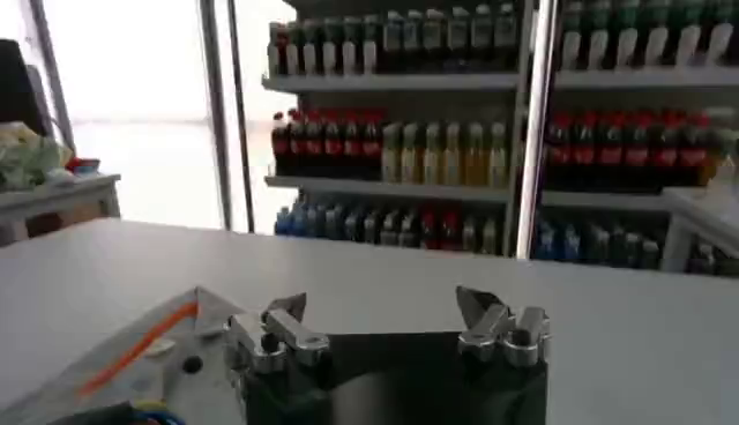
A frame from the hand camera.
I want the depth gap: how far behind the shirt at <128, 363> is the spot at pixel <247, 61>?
5.7 ft
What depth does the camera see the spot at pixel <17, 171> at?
3.3 ft
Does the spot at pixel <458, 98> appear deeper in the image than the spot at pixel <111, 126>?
no
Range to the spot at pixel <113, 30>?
7.4 ft
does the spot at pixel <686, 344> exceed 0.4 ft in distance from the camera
yes
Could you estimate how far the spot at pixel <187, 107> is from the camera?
7.4 ft
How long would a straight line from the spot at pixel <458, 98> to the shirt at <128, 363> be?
3.9 ft
